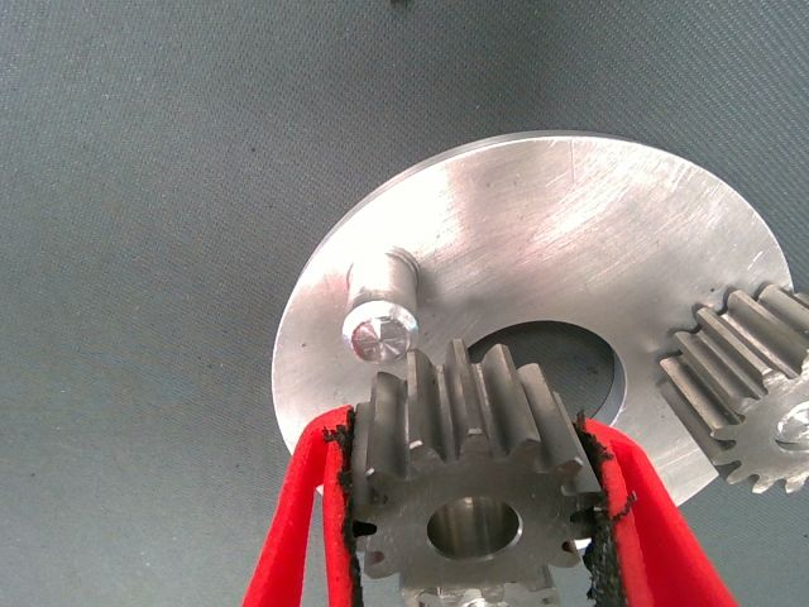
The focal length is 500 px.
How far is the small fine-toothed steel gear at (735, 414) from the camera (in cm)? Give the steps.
Physical size ≈ 4.4 cm
Edges: (735, 291), (735, 482)
Size in the image = 482 - 291 = 191 px
Depth = focal length × physical size / size in the image = 500 × 4.4 / 191 = 11.5 cm
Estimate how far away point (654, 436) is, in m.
0.14
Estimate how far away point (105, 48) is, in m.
0.10
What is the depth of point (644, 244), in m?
0.11
